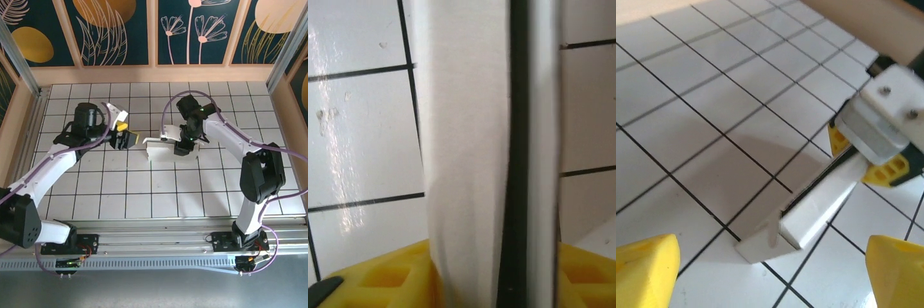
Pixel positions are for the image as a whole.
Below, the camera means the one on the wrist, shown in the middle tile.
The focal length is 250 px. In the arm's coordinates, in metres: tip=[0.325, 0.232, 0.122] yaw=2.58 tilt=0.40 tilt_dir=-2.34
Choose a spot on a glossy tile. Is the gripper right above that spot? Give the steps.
Glossy tile: pixel (335, 128)
Where the gripper would land: (484, 250)
Offset right in the picture ≈ -0.104 m
Offset up in the picture ≈ 0.052 m
Picture right, in the arm's axes = (cos(yaw), sin(yaw)) = (cos(2.58), sin(2.58)) = (-0.846, 0.533)
Picture up, in the arm's axes = (-sin(yaw), cos(yaw)) = (-0.533, -0.846)
Move = offset right × picture right + offset up × picture up = -0.104 × (-0.846, 0.533) + 0.052 × (-0.533, -0.846) = (0.060, -0.099) m
Goal = tip + move = (0.325, 0.232) + (0.060, -0.099) = (0.385, 0.133) m
Distance to move = √(0.060² + (-0.099)²) = 0.116 m
Lined up (within 0.02 m)? 0.116 ≥ 0.02, so no
